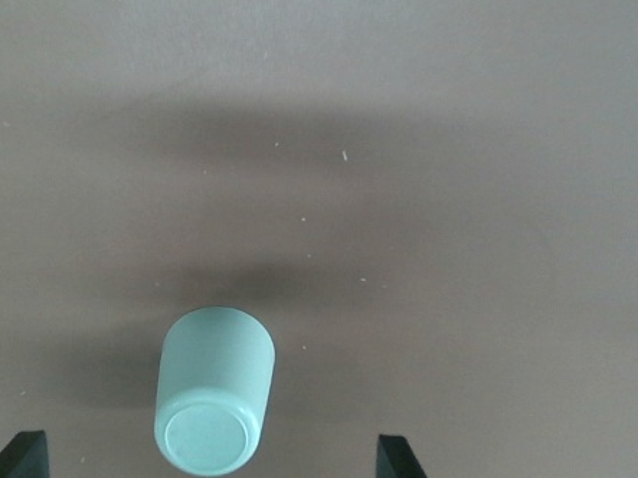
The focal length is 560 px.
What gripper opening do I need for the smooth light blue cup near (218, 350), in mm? 62 millimeters
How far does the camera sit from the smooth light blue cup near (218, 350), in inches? 13 inches
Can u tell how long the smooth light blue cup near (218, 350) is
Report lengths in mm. 100 millimeters
